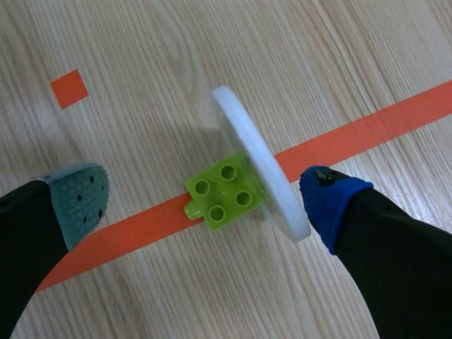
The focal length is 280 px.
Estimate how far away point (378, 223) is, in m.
0.079
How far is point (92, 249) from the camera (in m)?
0.173
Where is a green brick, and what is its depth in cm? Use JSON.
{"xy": [228, 190], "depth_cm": 15.9}
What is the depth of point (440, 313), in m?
0.060
